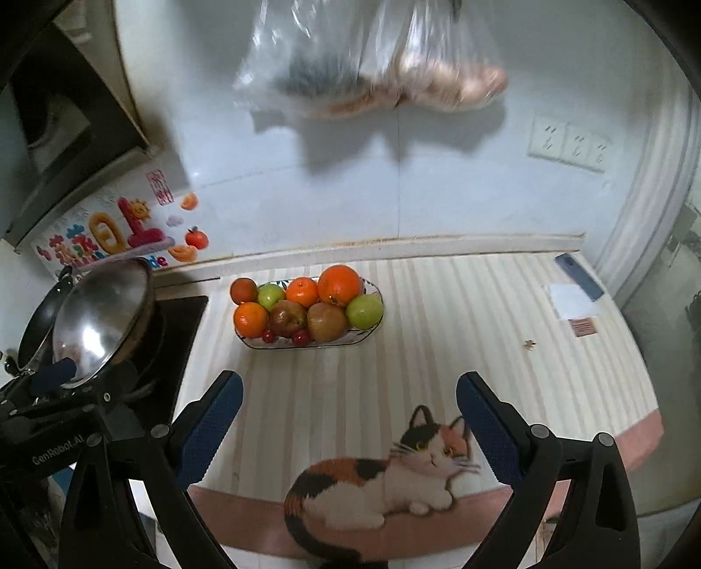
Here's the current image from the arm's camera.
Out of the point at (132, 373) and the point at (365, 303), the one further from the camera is the point at (365, 303).
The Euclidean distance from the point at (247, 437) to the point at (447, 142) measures 59.7cm.
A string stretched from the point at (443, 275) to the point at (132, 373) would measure 54.6cm.
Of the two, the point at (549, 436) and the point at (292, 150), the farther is the point at (292, 150).
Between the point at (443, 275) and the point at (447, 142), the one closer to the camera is the point at (447, 142).
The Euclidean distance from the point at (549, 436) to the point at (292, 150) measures 48.6cm.
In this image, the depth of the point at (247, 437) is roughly 36.5cm.
